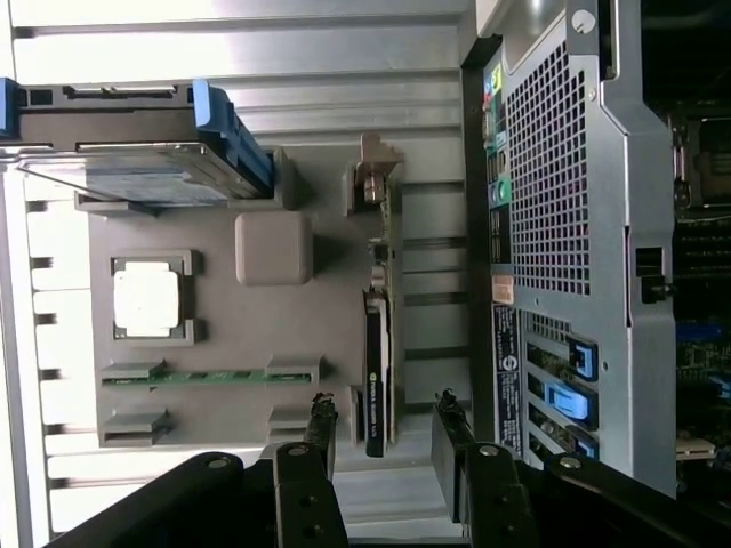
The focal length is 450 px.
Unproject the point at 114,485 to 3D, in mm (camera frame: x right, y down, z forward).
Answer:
(-182, 151, 325)

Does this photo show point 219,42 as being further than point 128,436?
Yes

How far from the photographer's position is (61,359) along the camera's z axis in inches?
12.61

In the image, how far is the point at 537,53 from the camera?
223 millimetres

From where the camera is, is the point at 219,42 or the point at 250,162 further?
the point at 219,42

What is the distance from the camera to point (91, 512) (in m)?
0.325

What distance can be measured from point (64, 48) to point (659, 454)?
419mm

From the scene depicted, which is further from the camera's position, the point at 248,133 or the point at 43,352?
the point at 43,352

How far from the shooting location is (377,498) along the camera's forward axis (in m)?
0.328

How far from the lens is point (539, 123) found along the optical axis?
8.94 inches

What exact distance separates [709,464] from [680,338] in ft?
0.298

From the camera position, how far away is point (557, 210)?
210mm

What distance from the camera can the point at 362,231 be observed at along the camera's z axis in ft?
1.044

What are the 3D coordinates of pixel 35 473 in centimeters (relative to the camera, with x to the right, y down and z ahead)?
(-23.9, 14.1, 32.3)

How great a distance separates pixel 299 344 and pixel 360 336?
0.142 feet

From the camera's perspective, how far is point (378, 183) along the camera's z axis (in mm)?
236

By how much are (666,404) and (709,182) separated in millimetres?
226

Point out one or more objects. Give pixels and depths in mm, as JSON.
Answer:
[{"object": "gpu", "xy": [378, 344], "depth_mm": 244}]
